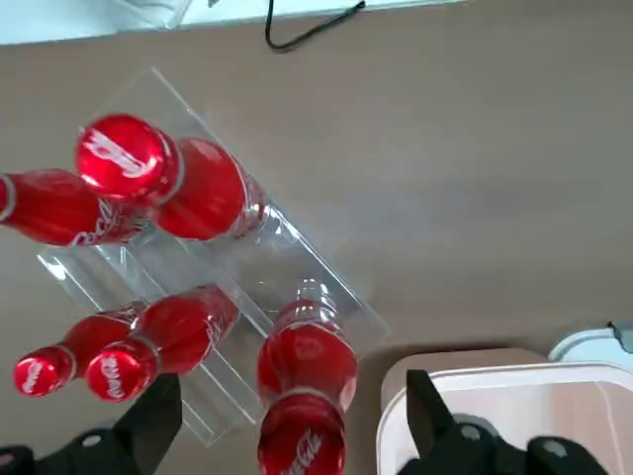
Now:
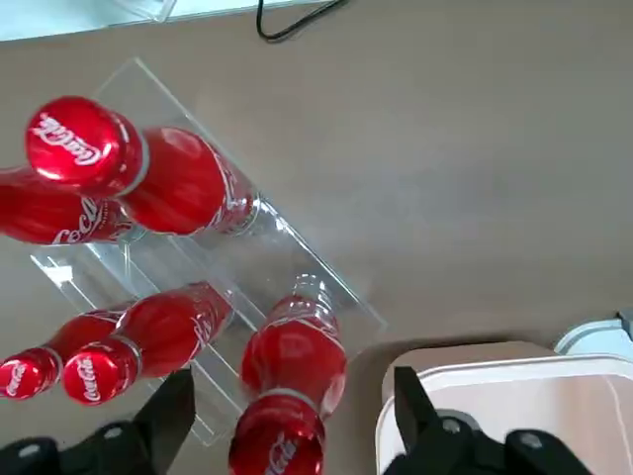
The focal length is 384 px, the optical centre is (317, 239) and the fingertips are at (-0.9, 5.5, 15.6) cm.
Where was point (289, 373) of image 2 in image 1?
[306, 373]
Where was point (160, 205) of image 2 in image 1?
[186, 212]
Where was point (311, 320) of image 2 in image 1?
[323, 323]
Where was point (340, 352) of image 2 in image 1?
[352, 355]
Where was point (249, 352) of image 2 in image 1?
[265, 354]
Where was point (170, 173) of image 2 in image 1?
[200, 184]
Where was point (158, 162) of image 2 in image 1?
[190, 174]
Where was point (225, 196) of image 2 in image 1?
[244, 204]
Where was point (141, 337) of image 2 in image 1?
[160, 338]
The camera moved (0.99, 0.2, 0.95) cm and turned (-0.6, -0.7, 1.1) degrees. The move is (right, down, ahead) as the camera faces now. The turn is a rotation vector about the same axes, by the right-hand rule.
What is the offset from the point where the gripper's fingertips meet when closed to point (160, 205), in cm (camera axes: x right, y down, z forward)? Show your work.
Same point in image 1: (186, 212)
Lens distortion: small
With the camera's turn undone = (186, 212) rotated by (0.6, 0.7, -1.1) degrees = (191, 211)
Shift in x = 191 - 160 = 31 px
Pixels from centre = 191 - 317 = -126 px
Depth = (focal length * move right - pixels from centre * move ahead) / shift = (384 * 0.99 - (-126) * 0.95) / 31 = (380.16 - (-119.7)) / 31 = 499.86 / 31 = 16.1 cm
Right of the camera = (x - centre x) * depth / focal length = (160 - 317) * 16.1 / 384 = -6.6 cm
Down from the camera = (y - centre y) * depth / focal length = (205 - 239) * 16.1 / 384 = -1.4 cm
From the fingertips = (right, down, depth) - fingertips = (-6.6, -1.4, 16.1) - (-0.9, 5.5, 15.6) = (-5.7, -6.9, 0.5) cm
Would closing now pinch that exact spot? no
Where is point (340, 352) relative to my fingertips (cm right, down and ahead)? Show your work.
Same point in image 1: (352, 355)
Lens distortion: small
With the camera's turn undone = (352, 355) rotated by (0.6, 0.7, -1.1) degrees = (359, 350)
Shift in x = 359 - 340 = 19 px
Pixels from centre = 359 - 317 = 42 px
Depth = (focal length * move right - pixels from centre * move ahead) / shift = (384 * 0.99 - 42 * 0.95) / 19 = (380.16 - 39.9) / 19 = 340.26 / 19 = 17.9 cm
Right of the camera = (x - centre x) * depth / focal length = (340 - 317) * 17.9 / 384 = 1.1 cm
Down from the camera = (y - centre y) * depth / focal length = (352 - 239) * 17.9 / 384 = 5.3 cm
From the fingertips = (right, down, depth) - fingertips = (1.1, 5.3, 17.9) - (-0.9, 5.5, 15.6) = (2.0, -0.2, 2.3) cm
Would closing now pinch that exact spot? no
